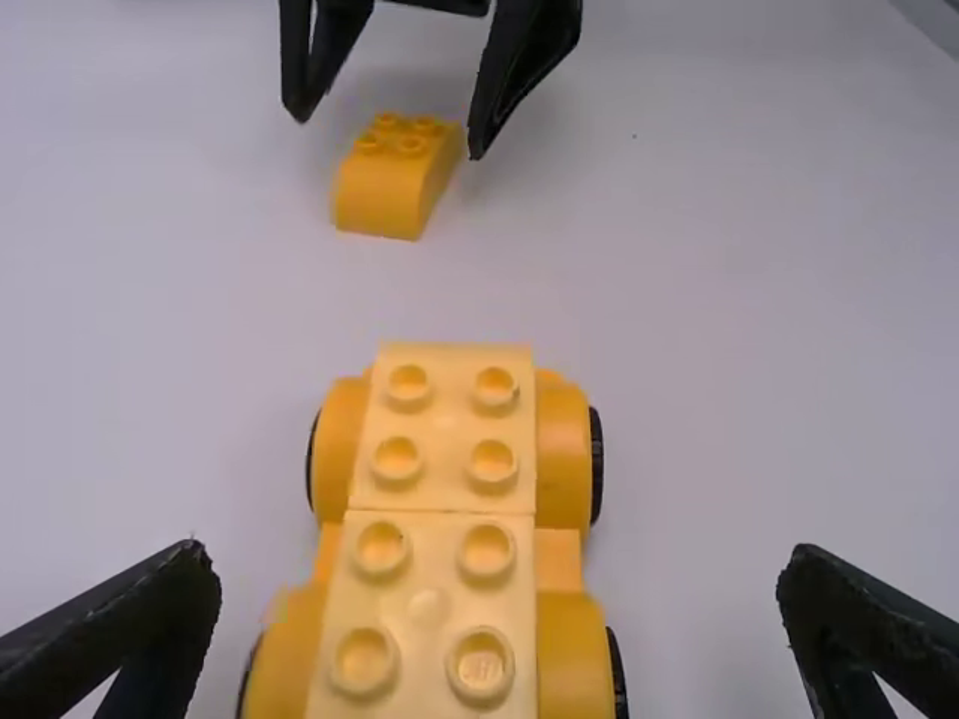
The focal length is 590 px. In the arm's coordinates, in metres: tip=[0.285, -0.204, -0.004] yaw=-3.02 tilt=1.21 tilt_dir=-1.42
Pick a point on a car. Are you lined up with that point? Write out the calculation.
Car: pixel (442, 511)
Going straight down, the gripper lands at: (495, 577)
Offset right in the picture ≈ -0.008 m
Offset up in the picture ≈ 0.009 m
Picture right, in the arm's axes = (cos(yaw), sin(yaw)) = (cos(-3.02), sin(-3.02)) = (-0.993, -0.121)
Picture up, in the arm's axes = (-sin(yaw), cos(yaw)) = (0.121, -0.993)
Move = offset right × picture right + offset up × picture up = -0.008 × (-0.993, -0.121) + 0.009 × (0.121, -0.993) = (0.009, -0.008) m
Target = tip + move = (0.285, -0.204) + (0.009, -0.008) = (0.294, -0.212) m
Length of the move = √(0.009² + (-0.008)²) = 0.012 m
Lined up (within 0.02 m)? 0.012 < 0.02, so yes
